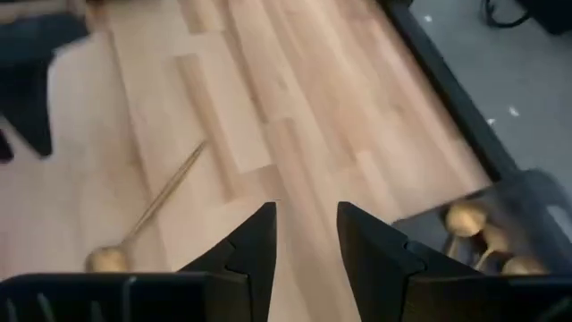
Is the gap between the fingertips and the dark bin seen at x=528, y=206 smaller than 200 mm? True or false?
false
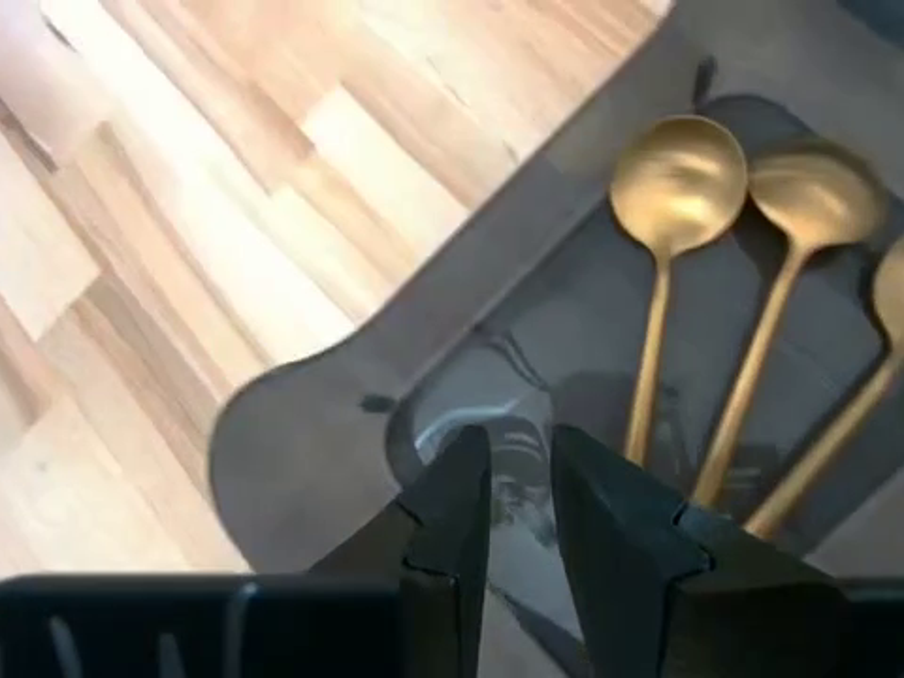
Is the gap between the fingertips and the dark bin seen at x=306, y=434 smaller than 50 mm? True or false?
false
